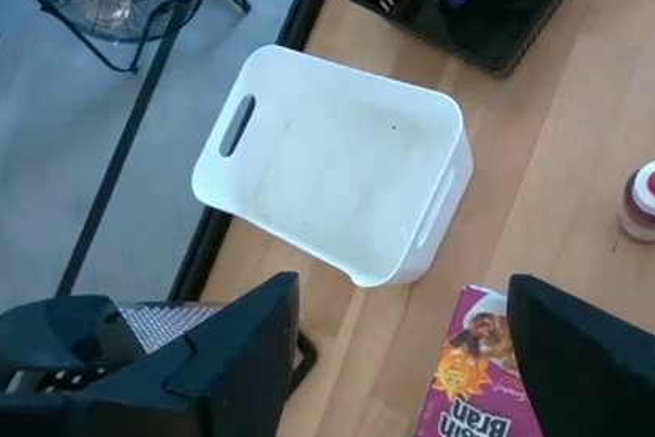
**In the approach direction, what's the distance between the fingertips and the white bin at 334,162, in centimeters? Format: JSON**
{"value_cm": 34.2}

